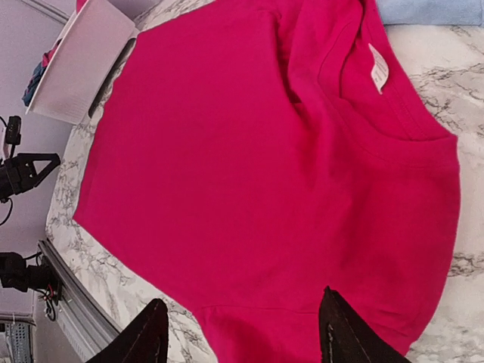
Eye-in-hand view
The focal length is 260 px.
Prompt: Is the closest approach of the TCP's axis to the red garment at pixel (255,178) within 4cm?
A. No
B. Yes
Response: B

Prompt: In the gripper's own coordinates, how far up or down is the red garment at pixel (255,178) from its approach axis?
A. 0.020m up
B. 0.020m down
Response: B

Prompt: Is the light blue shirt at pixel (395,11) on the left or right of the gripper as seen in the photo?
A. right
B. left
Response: A

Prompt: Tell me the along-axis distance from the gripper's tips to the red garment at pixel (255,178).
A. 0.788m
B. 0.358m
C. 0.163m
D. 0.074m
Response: C

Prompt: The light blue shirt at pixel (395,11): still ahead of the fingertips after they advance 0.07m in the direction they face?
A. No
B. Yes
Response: B

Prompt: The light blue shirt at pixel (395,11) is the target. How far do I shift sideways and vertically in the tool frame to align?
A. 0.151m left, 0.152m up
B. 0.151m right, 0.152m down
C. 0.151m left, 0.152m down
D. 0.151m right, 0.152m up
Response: D

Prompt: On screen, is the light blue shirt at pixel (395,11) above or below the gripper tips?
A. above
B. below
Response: A

